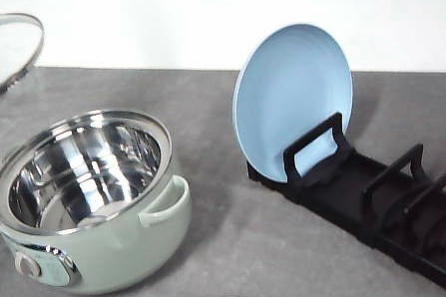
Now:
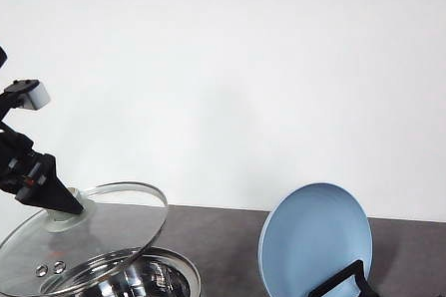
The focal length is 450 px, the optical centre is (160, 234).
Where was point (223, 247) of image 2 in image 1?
[196, 111]
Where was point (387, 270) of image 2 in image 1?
[366, 125]
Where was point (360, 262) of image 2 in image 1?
[339, 115]
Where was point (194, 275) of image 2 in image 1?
[164, 136]
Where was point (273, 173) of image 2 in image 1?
[251, 24]
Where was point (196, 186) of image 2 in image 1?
[166, 45]
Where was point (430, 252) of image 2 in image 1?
[411, 104]
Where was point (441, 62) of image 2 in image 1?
out of view
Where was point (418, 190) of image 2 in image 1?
[404, 36]
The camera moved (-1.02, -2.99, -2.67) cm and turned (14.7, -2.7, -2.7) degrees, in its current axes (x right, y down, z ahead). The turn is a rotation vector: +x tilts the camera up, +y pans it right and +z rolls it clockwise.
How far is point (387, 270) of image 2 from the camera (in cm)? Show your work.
Match in image 1: (366, 125)
Lens distortion: small
Corrected for the turn = (366, 125) rotated by (-14.7, 2.7, 2.7) degrees = (389, 252)
Disparity in y = 252 - 270 = -18 px
Pixels from centre = 252 - 234 = 18 px
Depth = (focal length * move down - pixels from centre * move ahead) / disparity = (450 * (-2.99) - 18 * (-2.67)) / (-18) = (-1345.5 - (-48.06)) / (-18) = -1297.44 / (-18) = 72.1 cm
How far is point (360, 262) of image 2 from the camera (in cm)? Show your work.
Match in image 1: (339, 115)
Lens distortion: small
Corrected for the turn = (339, 115) rotated by (-14.7, 2.7, 2.7) degrees = (361, 241)
Disparity in y = 241 - 262 = -21 px
Pixels from centre = 241 - 234 = 7 px
Depth = (focal length * move down - pixels from centre * move ahead) / disparity = (450 * (-2.99) - 7 * (-2.67)) / (-21) = (-1345.5 - (-18.69)) / (-21) = -1326.81 / (-21) = 63.2 cm
